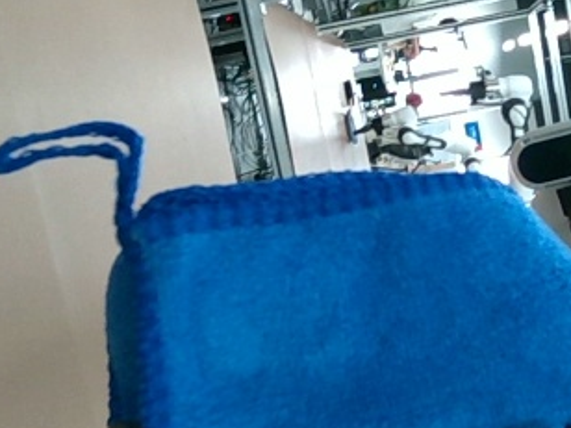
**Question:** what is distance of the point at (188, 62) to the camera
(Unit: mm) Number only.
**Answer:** 1407

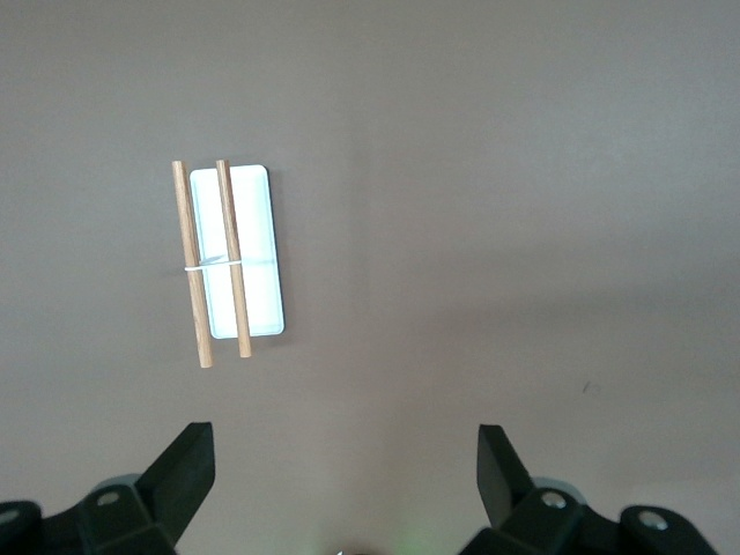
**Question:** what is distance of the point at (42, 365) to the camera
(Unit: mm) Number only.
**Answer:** 667

